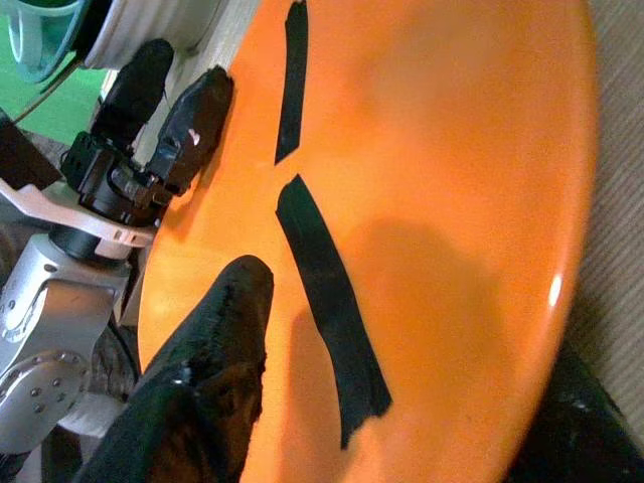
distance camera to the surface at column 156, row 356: 2.6 inches
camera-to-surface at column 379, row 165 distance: 4.2 inches
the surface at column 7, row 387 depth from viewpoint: 9.1 inches
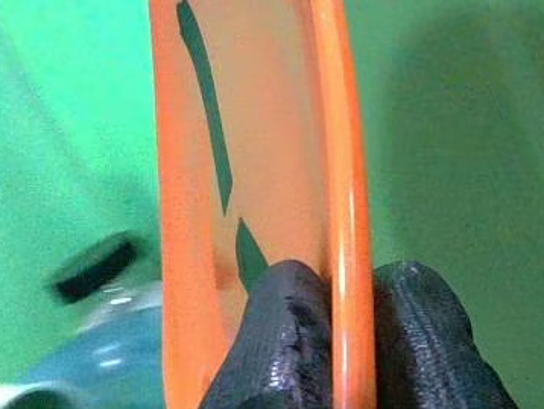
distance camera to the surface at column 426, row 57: 9.3 inches
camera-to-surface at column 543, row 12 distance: 7.5 inches
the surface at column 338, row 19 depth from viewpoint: 3.0 inches
